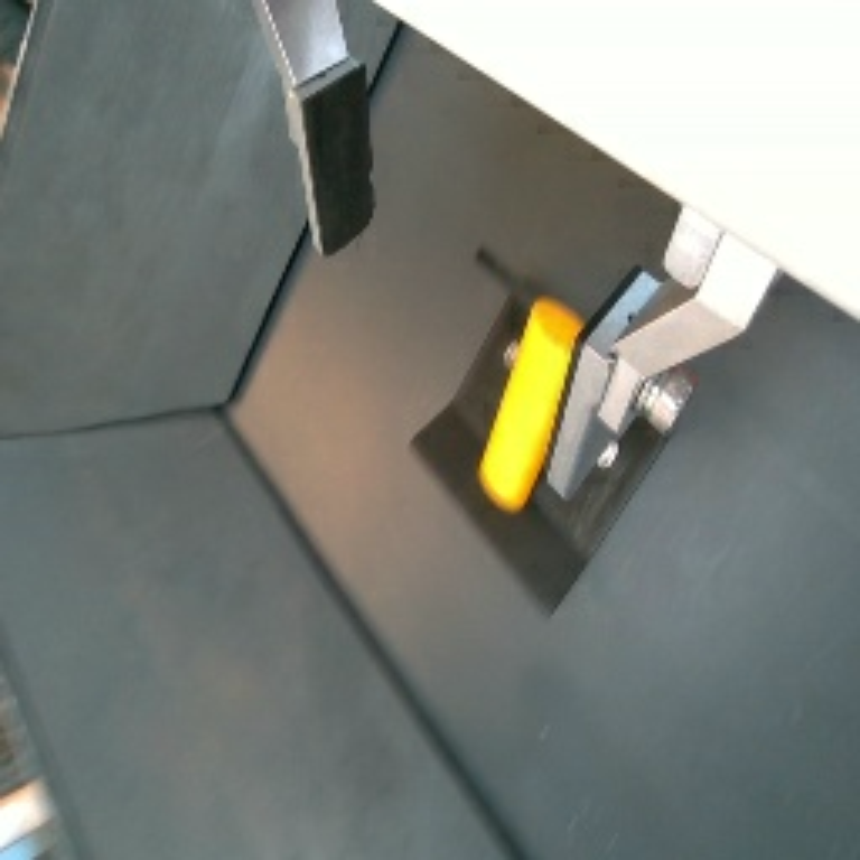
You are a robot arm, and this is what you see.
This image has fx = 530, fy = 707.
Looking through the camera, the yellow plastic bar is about 0.301 meters away.
